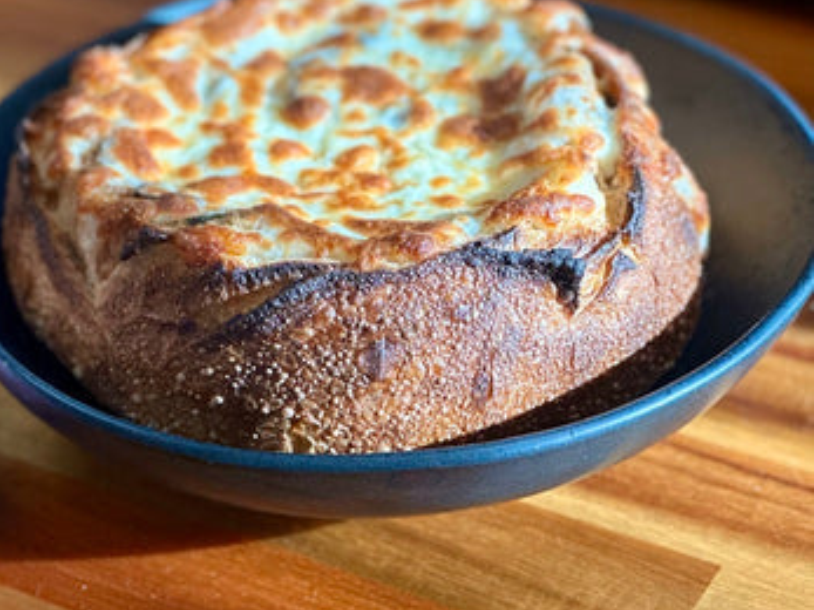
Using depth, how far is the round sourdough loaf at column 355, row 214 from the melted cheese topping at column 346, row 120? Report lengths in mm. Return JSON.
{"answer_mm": 51}
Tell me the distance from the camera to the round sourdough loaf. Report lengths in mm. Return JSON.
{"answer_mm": 631}
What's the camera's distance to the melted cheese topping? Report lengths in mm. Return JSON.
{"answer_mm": 674}
